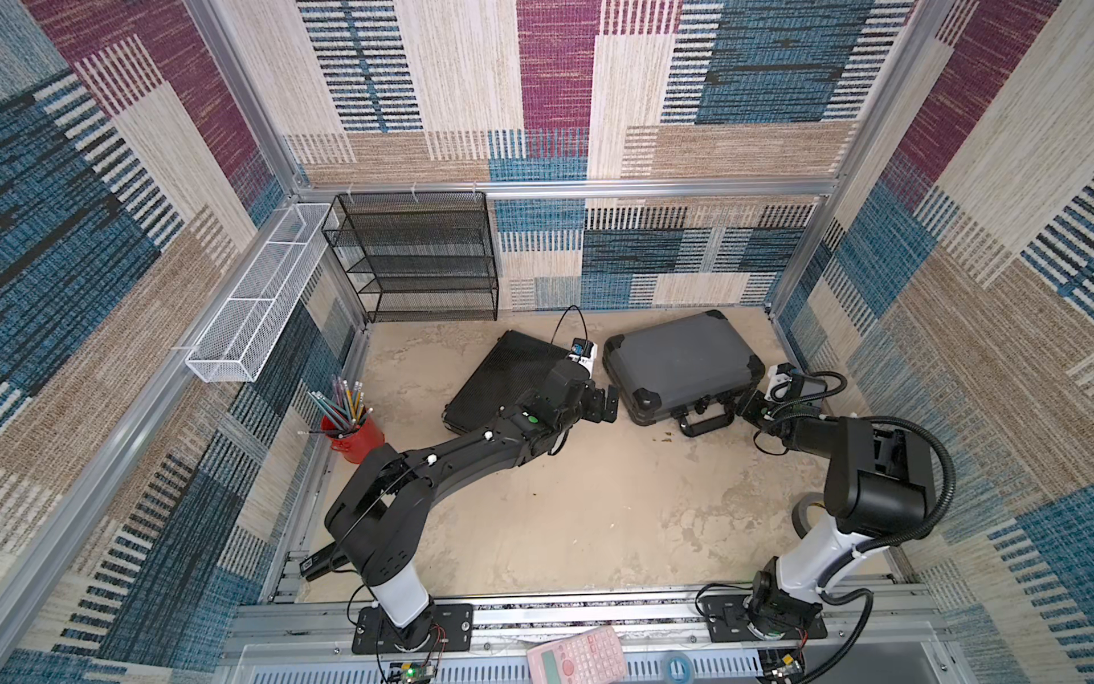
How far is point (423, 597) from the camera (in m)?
0.633
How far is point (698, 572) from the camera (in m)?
0.806
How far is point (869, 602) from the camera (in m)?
0.703
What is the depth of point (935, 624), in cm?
75.3
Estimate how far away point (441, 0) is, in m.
0.701
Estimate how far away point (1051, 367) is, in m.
0.569
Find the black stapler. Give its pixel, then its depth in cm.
(337, 554), 79.7 cm
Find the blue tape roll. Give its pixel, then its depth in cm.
(679, 669), 71.2 cm
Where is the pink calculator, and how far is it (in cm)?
(595, 657), 71.0 cm
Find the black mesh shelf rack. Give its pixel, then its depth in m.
(404, 256), 1.113 m
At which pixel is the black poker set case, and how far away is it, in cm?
(492, 383), 102.5 cm
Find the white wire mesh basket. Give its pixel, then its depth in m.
(240, 340), 0.721 m
